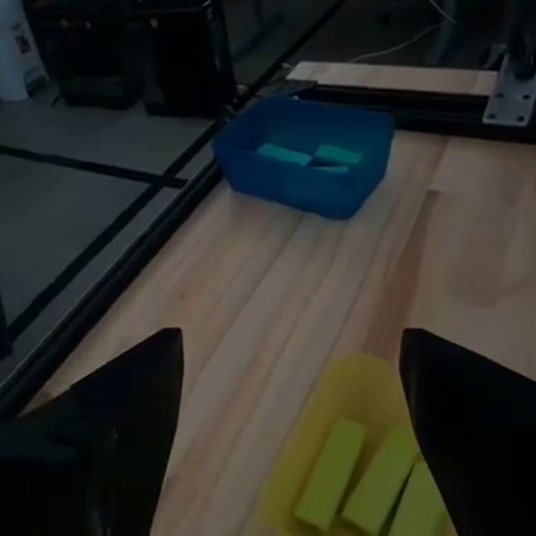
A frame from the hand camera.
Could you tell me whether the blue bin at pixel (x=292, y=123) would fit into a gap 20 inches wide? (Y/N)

Y.

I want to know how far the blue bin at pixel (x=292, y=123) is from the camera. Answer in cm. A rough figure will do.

It's about 62 centimetres away.

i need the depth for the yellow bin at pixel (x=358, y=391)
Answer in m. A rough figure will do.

I'd estimate 0.35 metres.

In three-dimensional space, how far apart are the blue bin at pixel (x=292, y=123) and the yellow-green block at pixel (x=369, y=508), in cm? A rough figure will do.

Straight line: 46 centimetres.

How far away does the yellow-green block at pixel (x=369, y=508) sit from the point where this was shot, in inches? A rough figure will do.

I'd say 12 inches.

